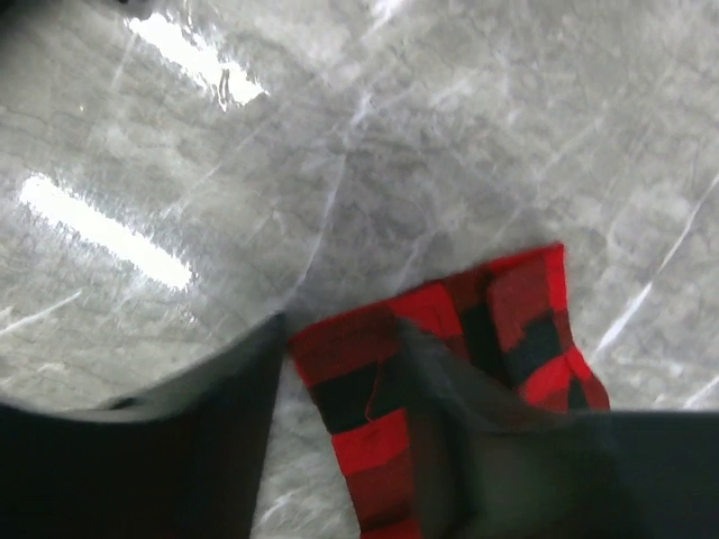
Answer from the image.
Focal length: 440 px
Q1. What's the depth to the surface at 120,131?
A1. ~127 millimetres.

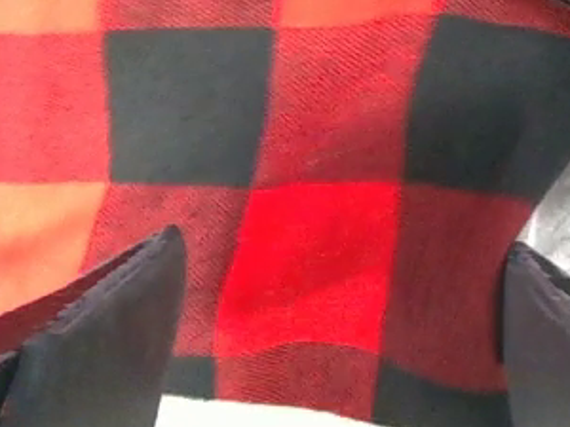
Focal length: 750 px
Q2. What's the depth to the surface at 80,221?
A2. ~206 millimetres.

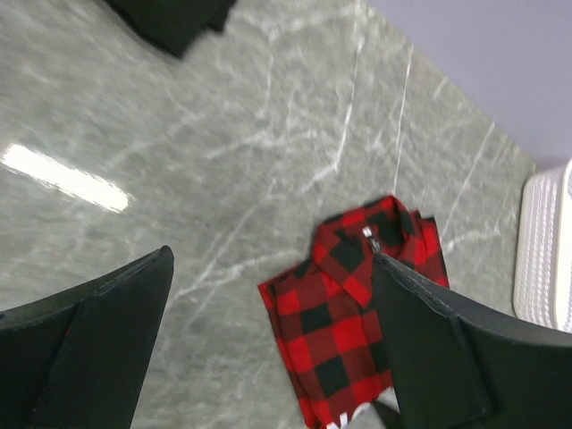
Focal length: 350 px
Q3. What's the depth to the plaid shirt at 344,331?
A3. ~416 millimetres.

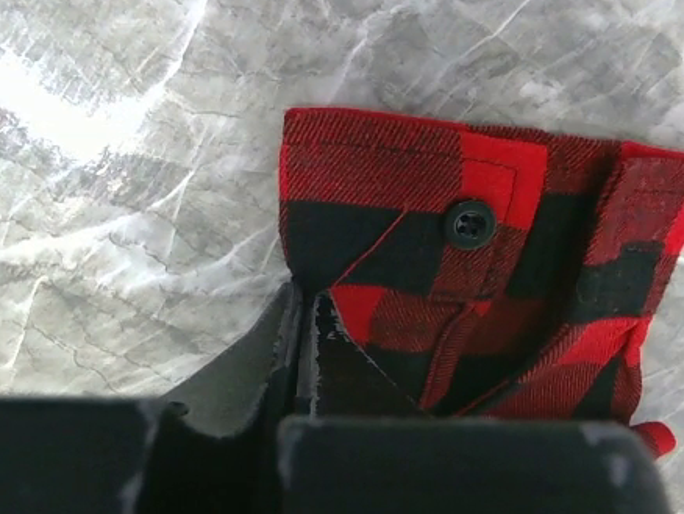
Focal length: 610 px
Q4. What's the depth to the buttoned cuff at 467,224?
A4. ~142 millimetres.

